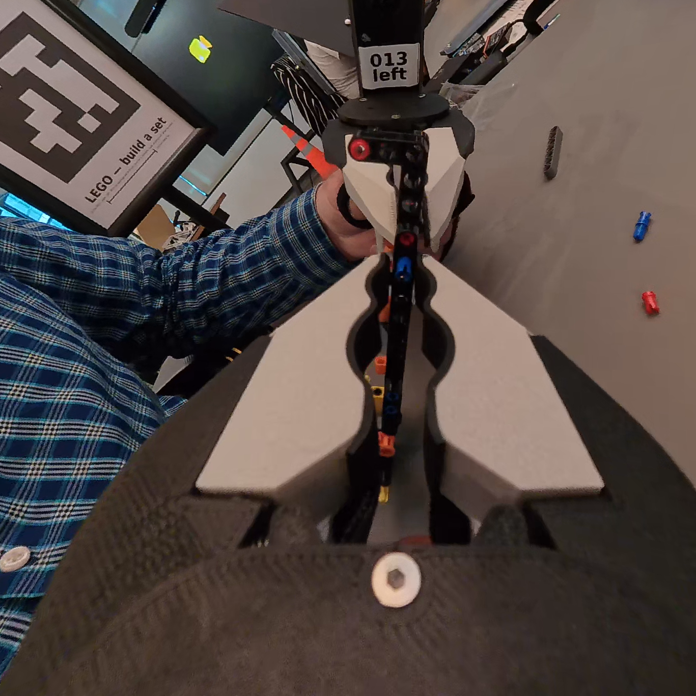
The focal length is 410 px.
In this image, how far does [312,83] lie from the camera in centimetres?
177.0

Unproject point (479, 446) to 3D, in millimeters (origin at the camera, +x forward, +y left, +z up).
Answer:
(70, -23, -16)

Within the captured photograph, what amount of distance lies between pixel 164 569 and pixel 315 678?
2.5 cm

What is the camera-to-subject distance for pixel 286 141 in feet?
14.093

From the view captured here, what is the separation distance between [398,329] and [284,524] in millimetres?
86

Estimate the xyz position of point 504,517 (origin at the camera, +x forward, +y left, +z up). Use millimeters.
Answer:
(60, -23, -24)

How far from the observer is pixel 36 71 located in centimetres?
54.5

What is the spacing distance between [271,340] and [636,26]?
416mm

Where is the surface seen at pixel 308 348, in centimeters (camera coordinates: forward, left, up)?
(9.4, 0.8, 0.1)

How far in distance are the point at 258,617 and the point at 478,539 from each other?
0.029 metres

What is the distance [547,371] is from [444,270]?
0.046 metres

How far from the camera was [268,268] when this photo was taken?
386 millimetres

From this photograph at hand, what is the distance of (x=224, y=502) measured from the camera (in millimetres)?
68

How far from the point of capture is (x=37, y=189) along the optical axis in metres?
0.572

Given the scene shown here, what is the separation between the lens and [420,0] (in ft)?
0.687

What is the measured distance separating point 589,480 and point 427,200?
0.476 ft

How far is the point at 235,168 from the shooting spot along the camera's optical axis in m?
4.658

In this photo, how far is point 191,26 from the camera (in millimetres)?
3073
